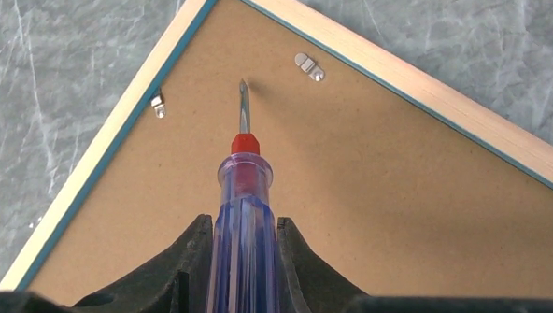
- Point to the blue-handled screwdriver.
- <241, 260>
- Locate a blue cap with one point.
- No blue cap in this image.
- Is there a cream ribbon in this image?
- No.
